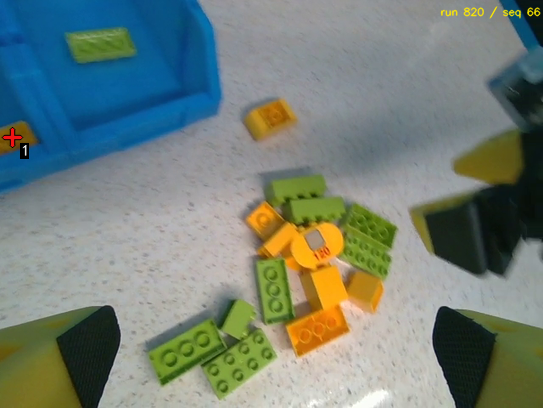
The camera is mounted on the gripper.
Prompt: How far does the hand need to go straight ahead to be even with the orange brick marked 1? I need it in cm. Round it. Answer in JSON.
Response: {"answer_cm": 22}

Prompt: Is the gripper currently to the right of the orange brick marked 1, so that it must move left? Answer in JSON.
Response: {"answer": true}

